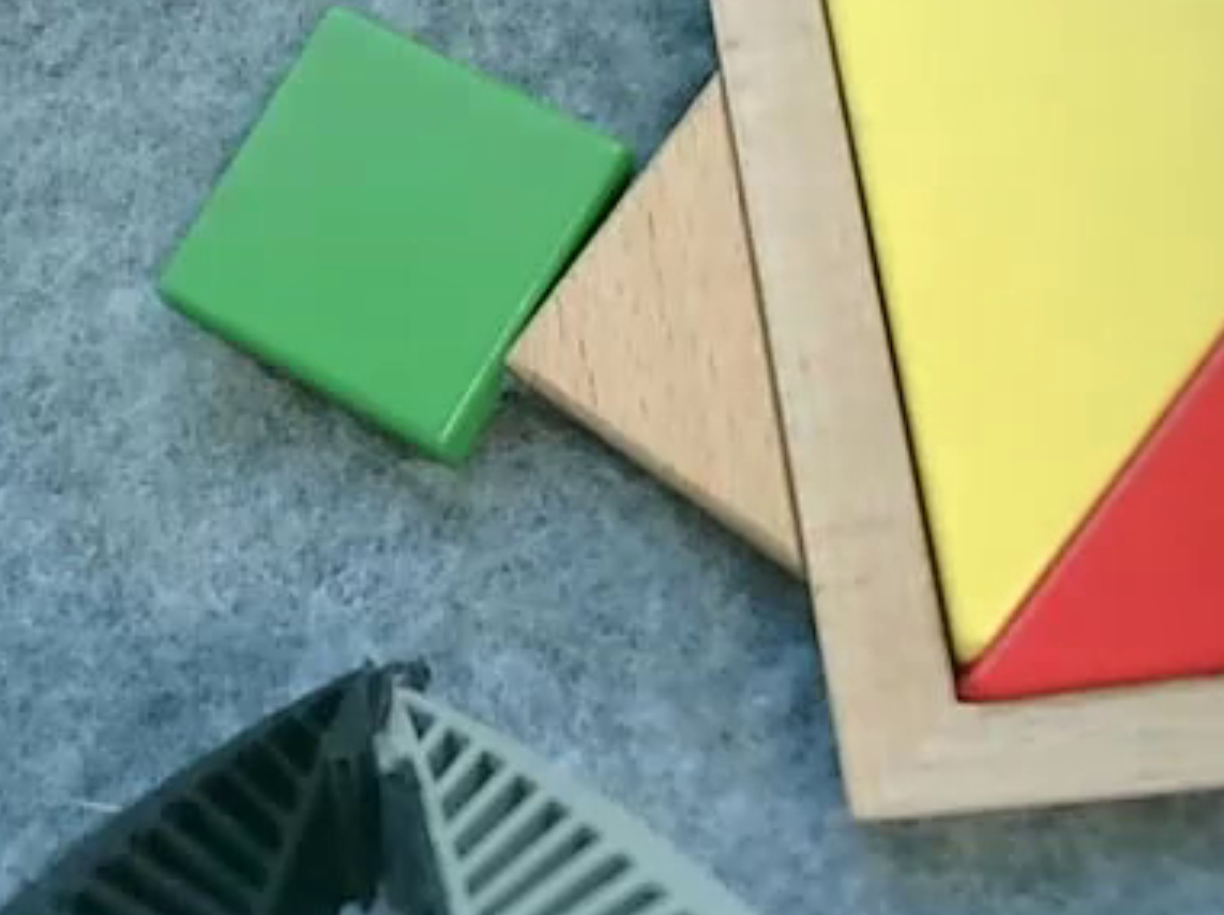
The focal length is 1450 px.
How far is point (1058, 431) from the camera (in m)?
0.125
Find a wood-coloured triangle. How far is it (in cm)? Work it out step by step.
Pixel: (666, 341)
Opposite edges: (509, 366), (759, 324)
Apparent size = sqrt((759 - 509)^2 + (366 - 324)^2) = 254 px
Real size: about 2.4 cm
Distance = focal length * real size / apparent size = 1450 * 2.4 / 254 = 13.7 cm
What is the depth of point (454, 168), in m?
0.144
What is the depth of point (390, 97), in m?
0.147
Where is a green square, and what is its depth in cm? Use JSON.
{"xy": [393, 226], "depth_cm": 14.5}
